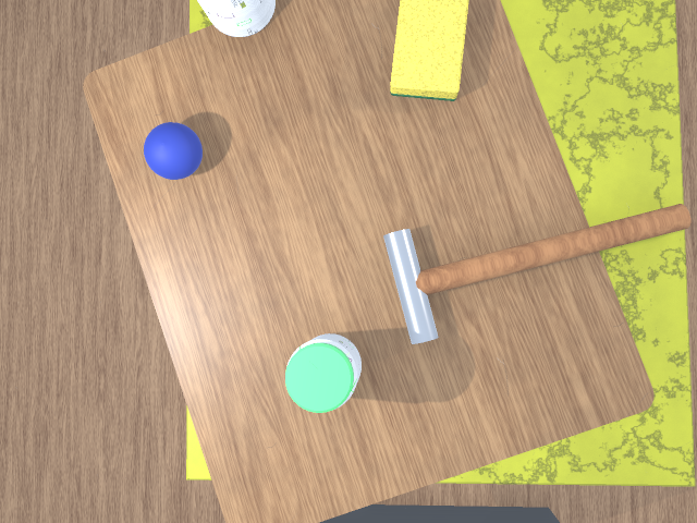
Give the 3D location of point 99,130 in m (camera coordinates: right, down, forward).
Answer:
(-0.265, -0.140, 0.635)

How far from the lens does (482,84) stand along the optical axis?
23.97 inches

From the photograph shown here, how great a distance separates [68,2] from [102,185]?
409 millimetres

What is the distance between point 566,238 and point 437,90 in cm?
19.0

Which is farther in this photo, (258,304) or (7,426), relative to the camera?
(7,426)

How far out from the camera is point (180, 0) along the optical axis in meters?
1.271

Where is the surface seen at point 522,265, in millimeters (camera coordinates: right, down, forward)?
(167, 4, 573)

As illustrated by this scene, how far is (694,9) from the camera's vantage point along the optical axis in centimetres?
119.4

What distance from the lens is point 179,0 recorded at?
4.172 ft

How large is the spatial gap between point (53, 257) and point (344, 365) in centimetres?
98.2

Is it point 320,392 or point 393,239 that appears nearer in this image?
point 320,392

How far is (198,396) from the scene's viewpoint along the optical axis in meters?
0.611

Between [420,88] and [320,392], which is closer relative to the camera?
[320,392]

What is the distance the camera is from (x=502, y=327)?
1.948 feet

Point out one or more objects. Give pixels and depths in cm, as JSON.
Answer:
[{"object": "ball", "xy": [173, 150], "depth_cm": 57.2}, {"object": "jar", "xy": [323, 373], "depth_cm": 50.3}, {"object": "hammer", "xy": [512, 260], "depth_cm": 57.2}]

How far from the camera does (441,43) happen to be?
0.585m

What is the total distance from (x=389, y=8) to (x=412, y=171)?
17.3 centimetres

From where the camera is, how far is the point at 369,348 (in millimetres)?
602
